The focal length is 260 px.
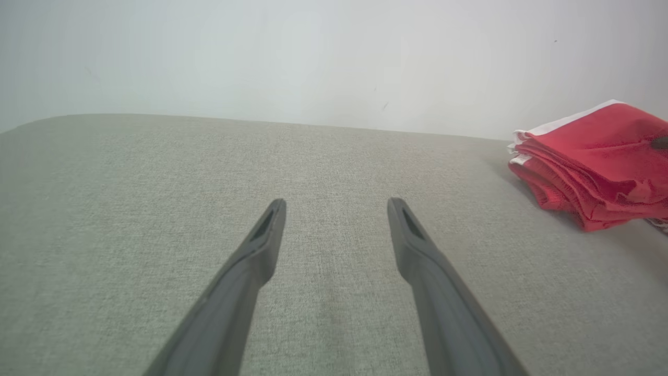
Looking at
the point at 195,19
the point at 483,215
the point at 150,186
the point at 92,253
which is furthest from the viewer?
the point at 195,19

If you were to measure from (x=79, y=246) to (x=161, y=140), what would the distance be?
0.170 m

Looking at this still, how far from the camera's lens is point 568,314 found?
190 mm

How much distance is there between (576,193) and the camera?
261 mm

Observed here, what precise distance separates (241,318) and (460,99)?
70.9 centimetres

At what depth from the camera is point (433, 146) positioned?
0.408m

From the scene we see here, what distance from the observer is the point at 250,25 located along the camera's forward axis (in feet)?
1.541

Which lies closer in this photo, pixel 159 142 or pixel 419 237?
pixel 419 237

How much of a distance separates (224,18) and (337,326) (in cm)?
55.6

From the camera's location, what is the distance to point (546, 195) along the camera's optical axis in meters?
0.287

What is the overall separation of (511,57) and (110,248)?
0.800m

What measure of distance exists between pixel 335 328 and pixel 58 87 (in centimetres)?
69.9

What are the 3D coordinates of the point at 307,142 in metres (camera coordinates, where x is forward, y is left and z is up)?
(0.343, 0.037, 0.079)

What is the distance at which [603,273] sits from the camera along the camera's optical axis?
22.6cm

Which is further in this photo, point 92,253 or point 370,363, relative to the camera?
point 92,253

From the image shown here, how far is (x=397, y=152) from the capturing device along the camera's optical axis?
0.359 m

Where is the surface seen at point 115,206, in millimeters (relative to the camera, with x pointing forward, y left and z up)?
(203, 183, -5)

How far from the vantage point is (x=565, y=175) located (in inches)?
10.72

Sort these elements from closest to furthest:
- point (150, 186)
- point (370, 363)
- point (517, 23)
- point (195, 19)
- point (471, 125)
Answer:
point (370, 363) → point (150, 186) → point (195, 19) → point (517, 23) → point (471, 125)

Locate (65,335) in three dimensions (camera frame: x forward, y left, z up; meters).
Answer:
(0.131, 0.152, -0.076)

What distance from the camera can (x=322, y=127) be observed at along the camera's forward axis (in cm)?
41.2

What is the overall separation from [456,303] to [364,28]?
0.578 meters

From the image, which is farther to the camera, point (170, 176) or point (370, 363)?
point (170, 176)
